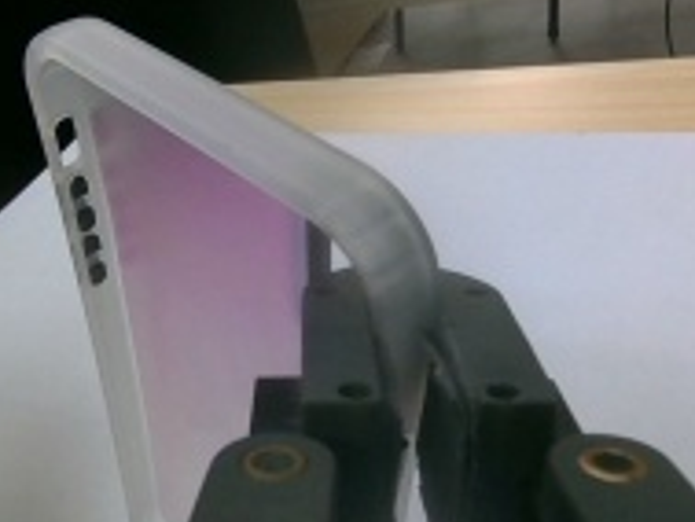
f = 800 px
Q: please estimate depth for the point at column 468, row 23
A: 208 centimetres
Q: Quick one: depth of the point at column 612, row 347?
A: 29 centimetres
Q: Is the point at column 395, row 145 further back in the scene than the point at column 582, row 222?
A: yes
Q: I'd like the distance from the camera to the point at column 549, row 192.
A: 37 centimetres
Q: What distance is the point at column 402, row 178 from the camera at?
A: 42 centimetres
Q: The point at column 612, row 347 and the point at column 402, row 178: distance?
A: 16 centimetres
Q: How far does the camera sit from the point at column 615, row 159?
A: 37 centimetres
